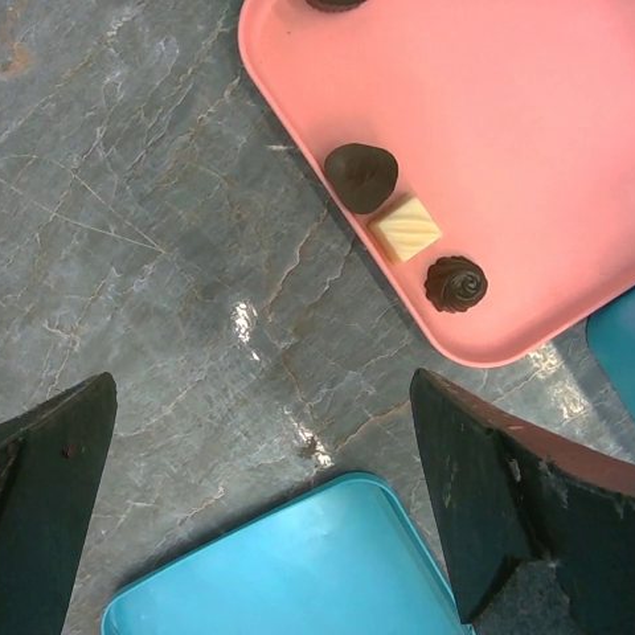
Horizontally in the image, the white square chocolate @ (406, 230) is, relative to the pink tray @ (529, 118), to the left.
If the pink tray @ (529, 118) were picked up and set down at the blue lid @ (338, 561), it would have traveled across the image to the left.
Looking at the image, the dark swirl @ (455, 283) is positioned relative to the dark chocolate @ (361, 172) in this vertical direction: down.
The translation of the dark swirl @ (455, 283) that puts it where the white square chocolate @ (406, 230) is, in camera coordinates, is 24 millimetres to the left, 25 millimetres up and 3 millimetres back.
